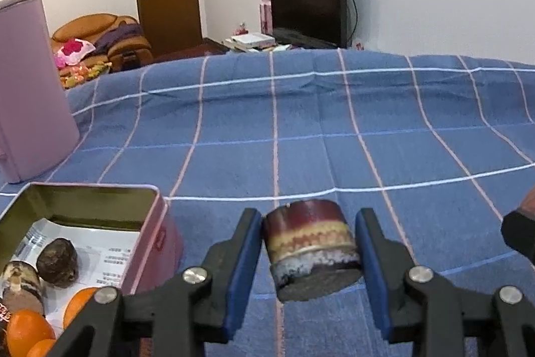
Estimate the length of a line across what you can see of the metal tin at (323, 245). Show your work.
Actual size: about 3.0 cm
Endpoints: (269, 259), (353, 238)
Apparent size = sqrt((353 - 269)^2 + (259 - 238)^2) = 87 px
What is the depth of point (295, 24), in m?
1.874
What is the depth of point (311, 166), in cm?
27.9
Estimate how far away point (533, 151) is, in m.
0.284
